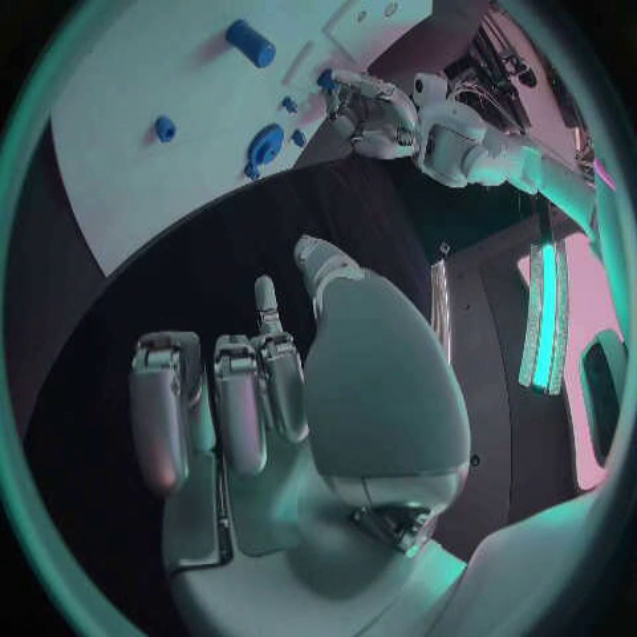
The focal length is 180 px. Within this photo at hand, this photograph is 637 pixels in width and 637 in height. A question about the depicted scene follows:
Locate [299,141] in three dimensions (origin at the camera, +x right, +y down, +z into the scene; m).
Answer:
(-0.026, -0.244, 0.251)

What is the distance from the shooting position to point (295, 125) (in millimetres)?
228

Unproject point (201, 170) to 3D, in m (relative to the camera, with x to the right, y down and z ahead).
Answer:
(-0.133, -0.139, 0.159)

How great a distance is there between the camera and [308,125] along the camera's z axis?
0.830ft

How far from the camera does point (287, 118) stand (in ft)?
0.654

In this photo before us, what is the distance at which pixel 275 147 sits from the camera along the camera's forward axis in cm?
21.6

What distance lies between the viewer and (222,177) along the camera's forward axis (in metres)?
0.205

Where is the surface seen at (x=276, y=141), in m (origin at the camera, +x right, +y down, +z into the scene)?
(-0.054, -0.204, 0.208)

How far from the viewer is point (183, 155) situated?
12.0 cm

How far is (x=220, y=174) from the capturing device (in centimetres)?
19.6

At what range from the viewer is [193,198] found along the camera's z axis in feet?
0.609

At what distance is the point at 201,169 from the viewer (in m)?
0.157
